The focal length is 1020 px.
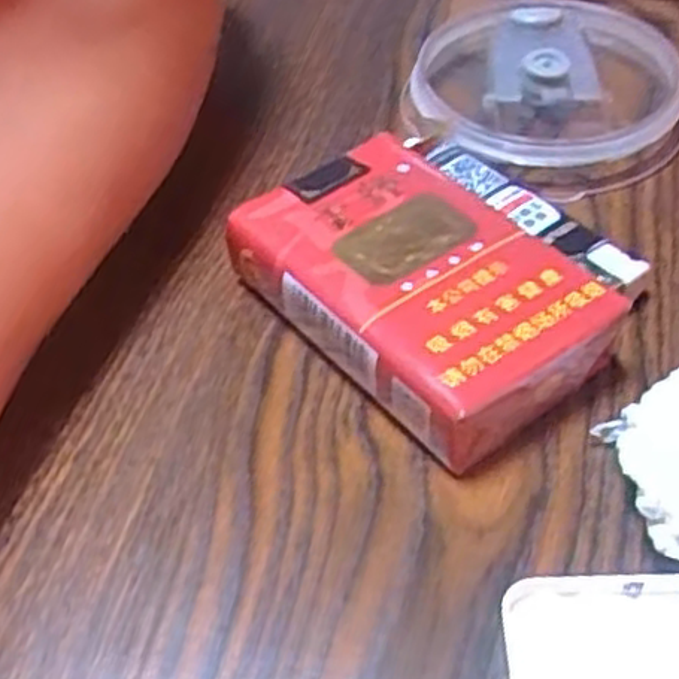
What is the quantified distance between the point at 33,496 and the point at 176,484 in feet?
0.106

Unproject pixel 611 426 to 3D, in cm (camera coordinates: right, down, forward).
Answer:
(6.0, 1.9, 22.5)

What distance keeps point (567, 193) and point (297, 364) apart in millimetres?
97

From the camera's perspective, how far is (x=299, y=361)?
250mm

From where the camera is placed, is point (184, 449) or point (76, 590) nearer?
point (76, 590)

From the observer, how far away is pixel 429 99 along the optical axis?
304 mm

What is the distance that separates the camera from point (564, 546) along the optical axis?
0.211 m

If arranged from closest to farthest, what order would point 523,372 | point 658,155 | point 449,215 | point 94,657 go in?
point 94,657
point 523,372
point 449,215
point 658,155

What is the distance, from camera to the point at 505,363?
0.717ft

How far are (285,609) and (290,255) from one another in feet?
0.281

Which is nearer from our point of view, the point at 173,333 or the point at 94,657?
the point at 94,657

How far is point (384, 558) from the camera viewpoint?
8.25 inches

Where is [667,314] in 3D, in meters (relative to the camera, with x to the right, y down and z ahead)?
(0.082, -0.006, 0.256)

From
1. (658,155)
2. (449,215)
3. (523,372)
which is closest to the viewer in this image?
(523,372)

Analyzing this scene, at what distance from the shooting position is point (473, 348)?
219 mm

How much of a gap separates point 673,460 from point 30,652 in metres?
0.133

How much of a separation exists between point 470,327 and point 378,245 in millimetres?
33

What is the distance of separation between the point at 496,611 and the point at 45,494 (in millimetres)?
102

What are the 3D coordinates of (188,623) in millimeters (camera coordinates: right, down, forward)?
(-30, 57, 201)

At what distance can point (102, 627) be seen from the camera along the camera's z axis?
0.660 ft

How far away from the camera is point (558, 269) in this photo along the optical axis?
0.769 feet

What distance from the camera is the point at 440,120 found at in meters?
0.295

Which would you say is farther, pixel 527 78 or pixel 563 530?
pixel 527 78
